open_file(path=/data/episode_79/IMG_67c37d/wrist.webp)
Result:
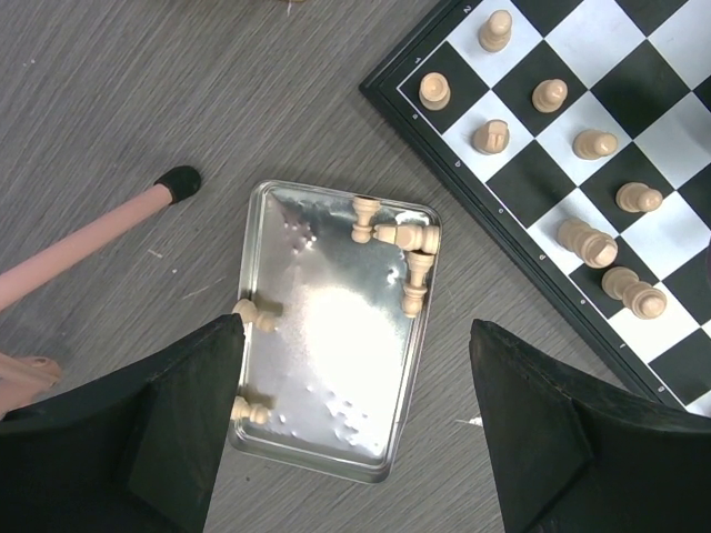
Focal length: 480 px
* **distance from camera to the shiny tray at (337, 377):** 33 centimetres.
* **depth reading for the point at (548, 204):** 26 centimetres.
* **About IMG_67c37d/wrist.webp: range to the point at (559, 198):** 26 centimetres.
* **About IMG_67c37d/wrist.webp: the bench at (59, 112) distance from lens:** 32 centimetres.
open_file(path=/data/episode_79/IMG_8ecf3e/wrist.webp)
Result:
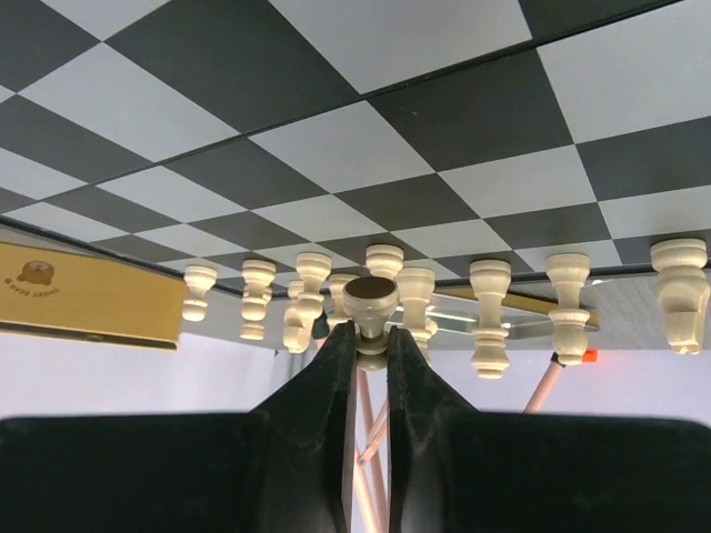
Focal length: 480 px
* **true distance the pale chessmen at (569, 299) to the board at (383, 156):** 10 centimetres.
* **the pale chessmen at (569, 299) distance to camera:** 18 centimetres.
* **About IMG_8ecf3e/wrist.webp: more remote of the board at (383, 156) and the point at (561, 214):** The point at (561, 214).
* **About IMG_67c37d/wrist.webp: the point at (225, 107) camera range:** 30 centimetres.
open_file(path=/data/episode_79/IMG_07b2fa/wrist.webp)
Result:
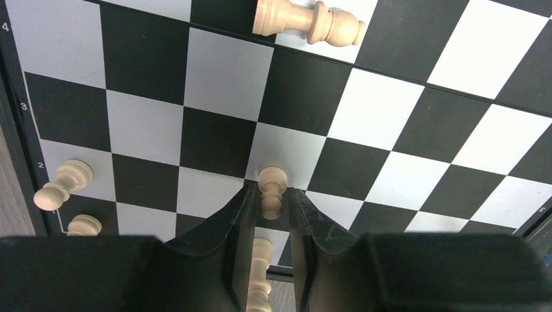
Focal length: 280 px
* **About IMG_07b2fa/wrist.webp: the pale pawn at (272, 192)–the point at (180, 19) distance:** 9 centimetres.
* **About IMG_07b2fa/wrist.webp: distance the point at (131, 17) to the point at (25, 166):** 10 centimetres.
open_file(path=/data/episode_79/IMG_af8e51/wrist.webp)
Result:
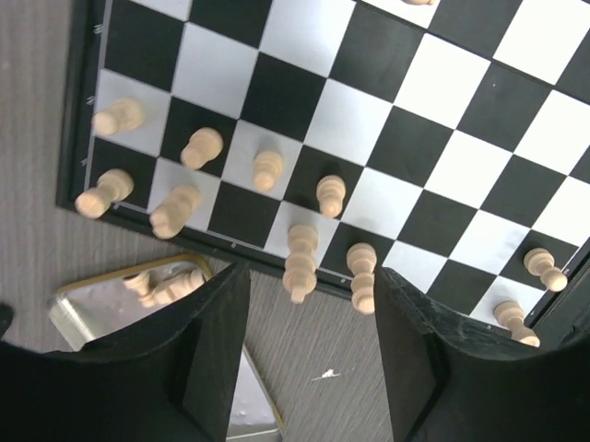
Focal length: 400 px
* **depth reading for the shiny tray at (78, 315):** 30 centimetres.
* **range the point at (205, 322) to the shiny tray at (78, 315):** 26 centimetres.
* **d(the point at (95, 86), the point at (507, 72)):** 21 centimetres.
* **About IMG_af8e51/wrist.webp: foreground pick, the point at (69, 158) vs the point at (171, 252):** The point at (69, 158).
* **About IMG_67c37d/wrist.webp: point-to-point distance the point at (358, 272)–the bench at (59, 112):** 22 centimetres.
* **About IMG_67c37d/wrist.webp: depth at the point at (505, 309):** 30 centimetres.
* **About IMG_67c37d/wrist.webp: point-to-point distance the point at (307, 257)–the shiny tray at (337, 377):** 9 centimetres.
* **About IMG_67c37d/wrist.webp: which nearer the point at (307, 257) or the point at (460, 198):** The point at (460, 198).
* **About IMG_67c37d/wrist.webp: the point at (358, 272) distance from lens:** 31 centimetres.
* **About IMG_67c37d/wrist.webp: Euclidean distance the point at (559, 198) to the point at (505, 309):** 8 centimetres.
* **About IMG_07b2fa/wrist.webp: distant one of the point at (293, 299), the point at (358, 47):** The point at (293, 299).
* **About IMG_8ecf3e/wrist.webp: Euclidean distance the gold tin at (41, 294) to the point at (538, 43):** 34 centimetres.
